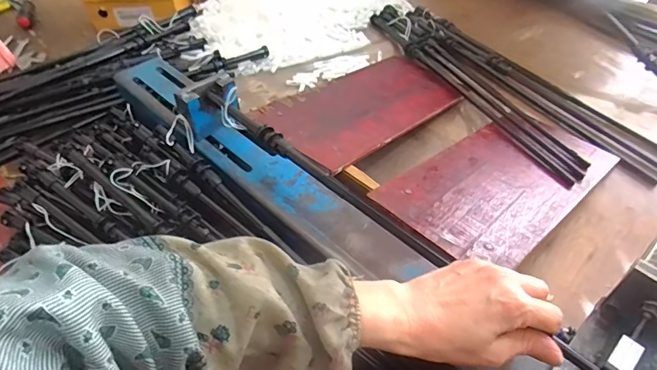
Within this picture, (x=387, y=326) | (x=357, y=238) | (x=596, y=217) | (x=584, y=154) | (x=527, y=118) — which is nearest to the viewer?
(x=387, y=326)

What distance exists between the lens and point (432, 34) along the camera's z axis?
87.5cm

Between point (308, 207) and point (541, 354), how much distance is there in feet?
0.869

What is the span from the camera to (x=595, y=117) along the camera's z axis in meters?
0.732

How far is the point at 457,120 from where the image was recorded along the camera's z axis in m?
0.740

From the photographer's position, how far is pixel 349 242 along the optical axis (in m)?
0.457

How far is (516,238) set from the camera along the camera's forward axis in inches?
18.76

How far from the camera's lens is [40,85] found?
0.765 meters

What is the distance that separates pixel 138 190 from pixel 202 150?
0.090m

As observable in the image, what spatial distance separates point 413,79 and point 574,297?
0.423m

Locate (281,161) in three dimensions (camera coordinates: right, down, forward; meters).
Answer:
(-0.057, -0.029, 0.541)

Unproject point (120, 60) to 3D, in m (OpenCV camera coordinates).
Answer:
(-0.385, -0.231, 0.823)

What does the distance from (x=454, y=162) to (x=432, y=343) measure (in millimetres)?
330

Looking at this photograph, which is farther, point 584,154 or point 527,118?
point 527,118

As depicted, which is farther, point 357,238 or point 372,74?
point 372,74

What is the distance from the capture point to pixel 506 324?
0.980 ft

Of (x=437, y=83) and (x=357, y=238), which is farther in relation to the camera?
(x=437, y=83)

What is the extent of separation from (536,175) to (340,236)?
11.55 inches

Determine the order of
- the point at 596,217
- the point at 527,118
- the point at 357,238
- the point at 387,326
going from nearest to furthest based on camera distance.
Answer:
the point at 387,326, the point at 357,238, the point at 596,217, the point at 527,118

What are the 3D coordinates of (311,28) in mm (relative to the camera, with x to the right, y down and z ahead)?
(-35, -320, 904)

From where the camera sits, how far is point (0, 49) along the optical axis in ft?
2.808

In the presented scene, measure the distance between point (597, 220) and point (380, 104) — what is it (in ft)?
1.091

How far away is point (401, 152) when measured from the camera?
68.1 cm
